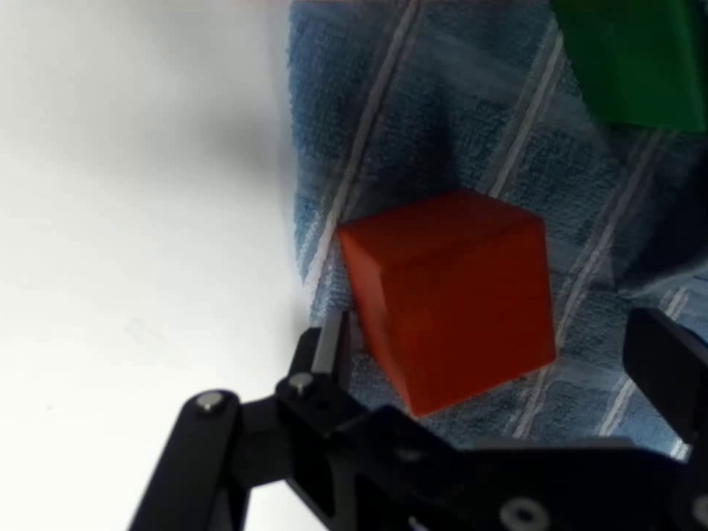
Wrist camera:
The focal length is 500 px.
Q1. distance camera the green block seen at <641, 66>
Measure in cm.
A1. Looks like 14.7 cm.

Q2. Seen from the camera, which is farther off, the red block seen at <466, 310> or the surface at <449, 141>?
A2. Farther: the surface at <449, 141>

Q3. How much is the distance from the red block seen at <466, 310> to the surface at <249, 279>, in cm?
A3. approx 7.8 cm

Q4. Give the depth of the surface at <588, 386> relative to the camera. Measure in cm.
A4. Roughly 23.5 cm.

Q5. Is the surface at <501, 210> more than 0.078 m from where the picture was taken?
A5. yes

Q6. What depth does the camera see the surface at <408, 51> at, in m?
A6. It's about 0.156 m away.

